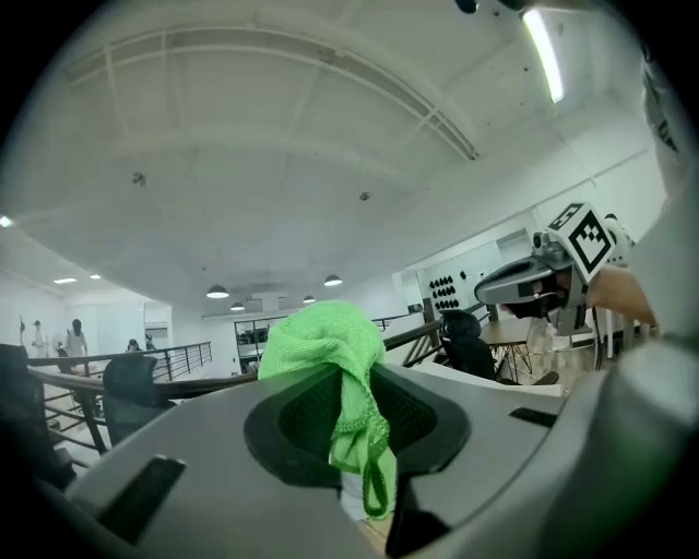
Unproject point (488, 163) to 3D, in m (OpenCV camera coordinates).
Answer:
(2.496, -2.128, 2.098)

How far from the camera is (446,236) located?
3.15 metres

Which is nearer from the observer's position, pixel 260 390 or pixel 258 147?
pixel 260 390

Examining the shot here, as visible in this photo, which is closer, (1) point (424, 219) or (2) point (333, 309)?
(2) point (333, 309)

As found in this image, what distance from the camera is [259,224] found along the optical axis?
3182 millimetres

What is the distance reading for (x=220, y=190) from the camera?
2145mm

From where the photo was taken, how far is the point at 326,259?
199.57 inches

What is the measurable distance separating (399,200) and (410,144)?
4.509ft

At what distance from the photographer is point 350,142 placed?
2.05 metres

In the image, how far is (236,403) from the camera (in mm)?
49

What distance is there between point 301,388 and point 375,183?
3472 mm

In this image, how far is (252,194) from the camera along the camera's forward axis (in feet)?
8.17

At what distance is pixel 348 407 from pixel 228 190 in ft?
11.10

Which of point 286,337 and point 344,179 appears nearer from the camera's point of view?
point 286,337

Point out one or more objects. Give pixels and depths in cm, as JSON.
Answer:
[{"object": "cloth", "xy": [329, 349], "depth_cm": 10.0}]

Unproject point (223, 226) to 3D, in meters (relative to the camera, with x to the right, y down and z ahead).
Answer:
(-2.691, -1.121, 2.864)

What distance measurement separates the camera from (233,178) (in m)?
2.06

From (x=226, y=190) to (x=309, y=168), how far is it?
1474mm
